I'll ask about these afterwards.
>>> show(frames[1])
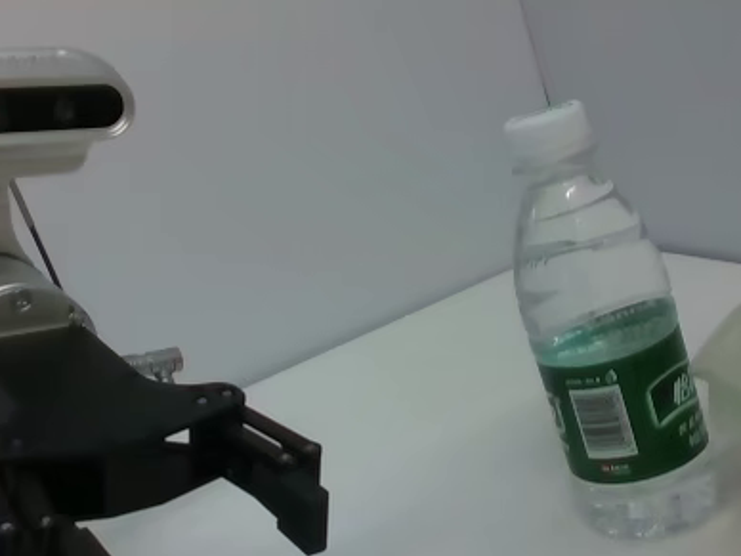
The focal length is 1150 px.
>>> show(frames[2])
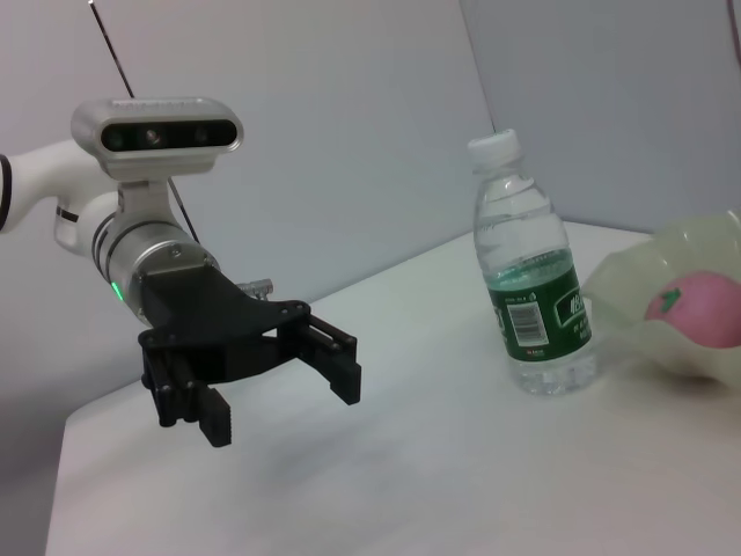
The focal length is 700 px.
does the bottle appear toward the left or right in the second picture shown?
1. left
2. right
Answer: 2. right
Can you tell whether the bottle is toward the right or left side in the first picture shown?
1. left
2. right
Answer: 2. right
